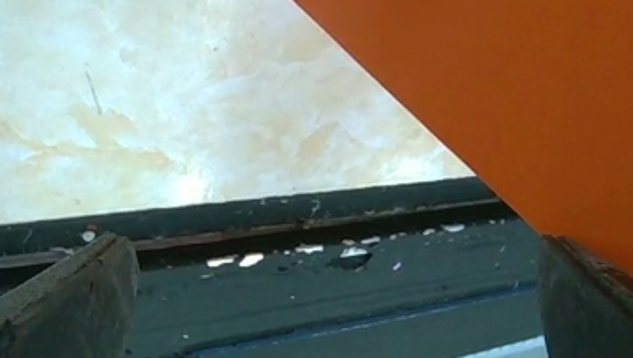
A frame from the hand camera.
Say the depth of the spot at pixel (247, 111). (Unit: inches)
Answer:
Looks like 12.8 in.
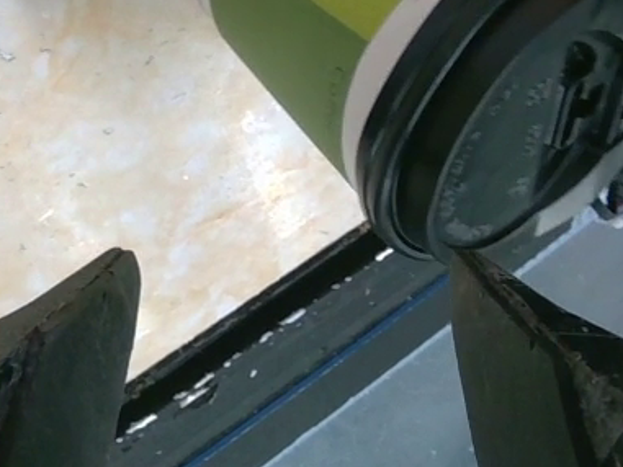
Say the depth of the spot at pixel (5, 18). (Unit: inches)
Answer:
Looks like 7.6 in.
